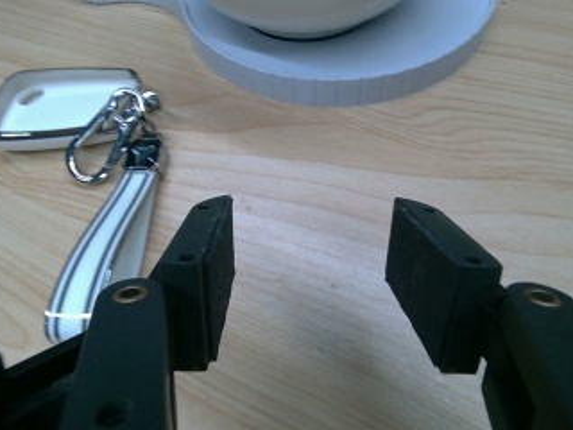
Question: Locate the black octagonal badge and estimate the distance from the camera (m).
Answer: I can't answer that: there isn't a black octagonal badge in the photo.

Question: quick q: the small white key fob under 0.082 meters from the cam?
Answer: no

